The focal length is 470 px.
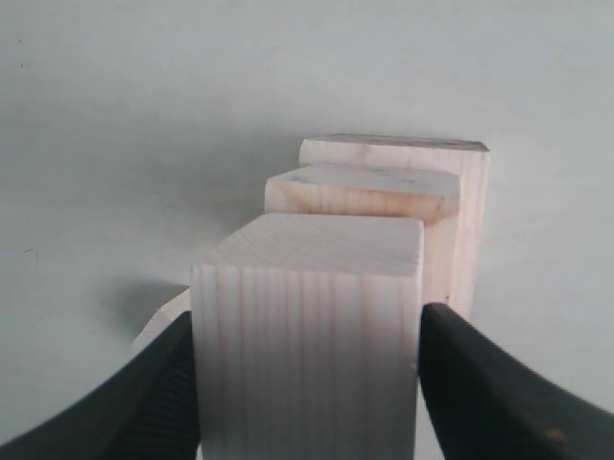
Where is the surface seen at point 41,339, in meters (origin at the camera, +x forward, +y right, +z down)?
(0.388, -0.214, 0.104)

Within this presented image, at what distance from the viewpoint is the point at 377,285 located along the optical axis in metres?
0.093

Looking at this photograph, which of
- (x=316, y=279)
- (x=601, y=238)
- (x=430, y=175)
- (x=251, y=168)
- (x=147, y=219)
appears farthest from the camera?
(x=147, y=219)

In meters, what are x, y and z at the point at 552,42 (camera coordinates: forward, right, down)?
(0.245, 0.126, -0.087)

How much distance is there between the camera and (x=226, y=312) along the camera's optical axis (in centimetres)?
9.9

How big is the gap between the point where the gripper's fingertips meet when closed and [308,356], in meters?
0.023

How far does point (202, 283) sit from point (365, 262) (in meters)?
0.034

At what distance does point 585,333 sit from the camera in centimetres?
26.6

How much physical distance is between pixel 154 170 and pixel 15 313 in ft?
0.610

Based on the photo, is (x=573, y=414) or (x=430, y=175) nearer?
(x=573, y=414)

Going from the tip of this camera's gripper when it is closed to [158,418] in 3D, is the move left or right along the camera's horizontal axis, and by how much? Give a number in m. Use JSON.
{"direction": "left", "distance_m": 0.028}

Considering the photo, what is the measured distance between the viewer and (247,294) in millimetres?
97

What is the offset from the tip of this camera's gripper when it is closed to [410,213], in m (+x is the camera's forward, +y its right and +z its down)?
(0.022, 0.030, -0.033)

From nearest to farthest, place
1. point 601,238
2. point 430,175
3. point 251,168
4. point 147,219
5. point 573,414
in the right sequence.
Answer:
point 573,414 → point 430,175 → point 601,238 → point 251,168 → point 147,219

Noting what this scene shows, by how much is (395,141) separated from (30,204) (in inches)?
11.36

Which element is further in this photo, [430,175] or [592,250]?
[592,250]

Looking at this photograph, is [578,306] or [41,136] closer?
[578,306]

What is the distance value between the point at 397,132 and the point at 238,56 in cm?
11.0

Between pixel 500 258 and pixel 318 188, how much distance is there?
0.166 m

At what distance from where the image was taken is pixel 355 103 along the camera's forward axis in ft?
0.916

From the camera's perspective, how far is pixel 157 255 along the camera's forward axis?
340 millimetres

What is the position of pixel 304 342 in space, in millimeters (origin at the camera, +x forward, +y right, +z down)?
(97, 0, 27)

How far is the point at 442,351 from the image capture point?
10.0cm

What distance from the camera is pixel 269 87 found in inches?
11.53

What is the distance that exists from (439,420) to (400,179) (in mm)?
85

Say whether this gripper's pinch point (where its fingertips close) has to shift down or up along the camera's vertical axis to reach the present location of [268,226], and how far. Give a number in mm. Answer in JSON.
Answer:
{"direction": "up", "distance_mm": 30}

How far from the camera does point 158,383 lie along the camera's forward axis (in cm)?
8.6
